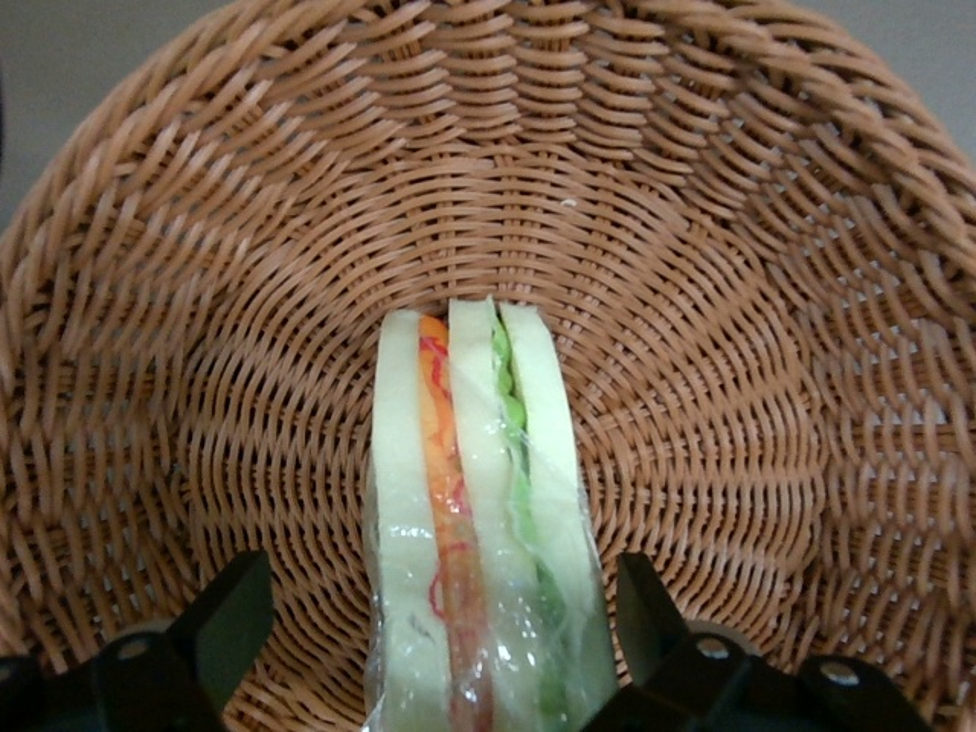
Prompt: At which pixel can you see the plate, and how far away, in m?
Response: I can't find the plate in this picture.

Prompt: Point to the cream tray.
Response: This image doesn't seem to have a cream tray in it.

